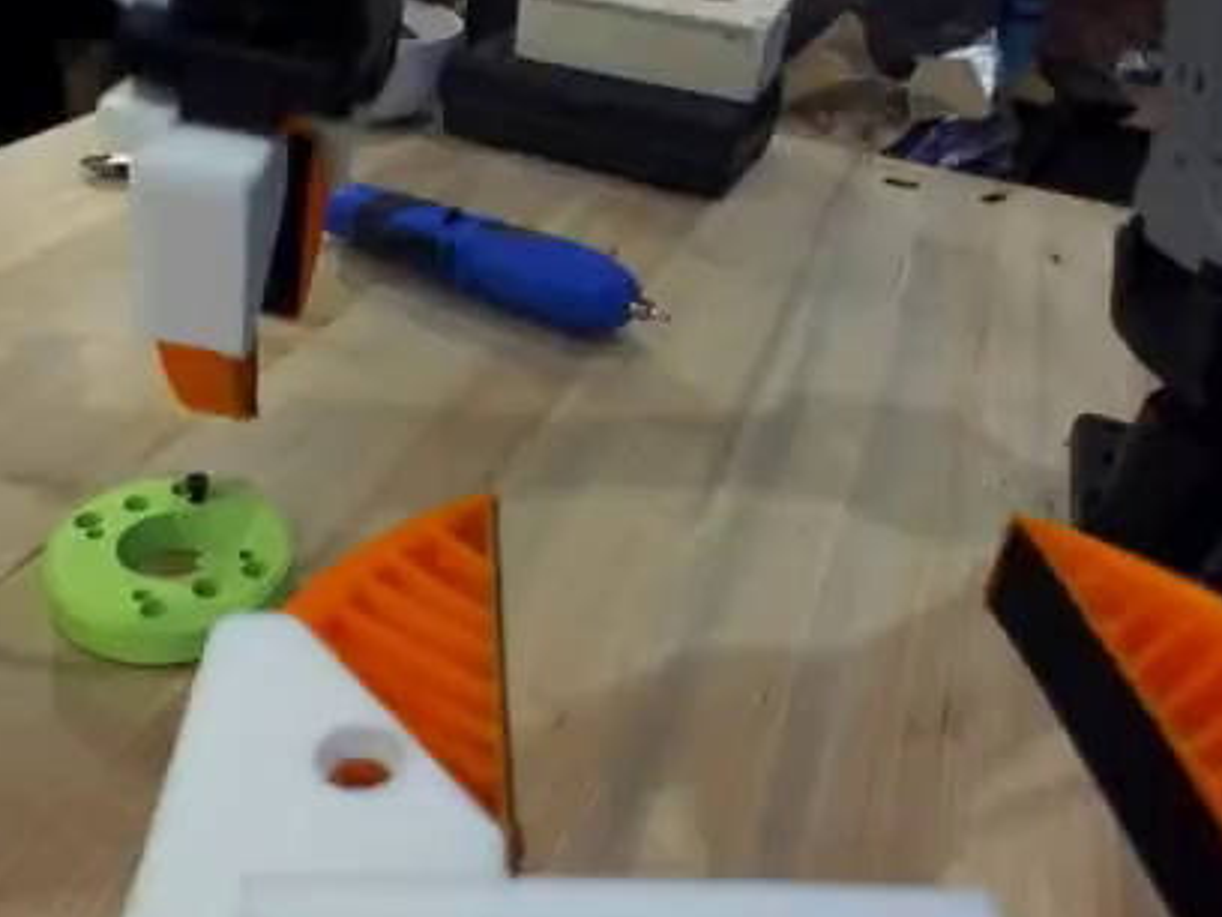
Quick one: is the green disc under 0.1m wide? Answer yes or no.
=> Yes.
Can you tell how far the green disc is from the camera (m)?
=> 0.418m.
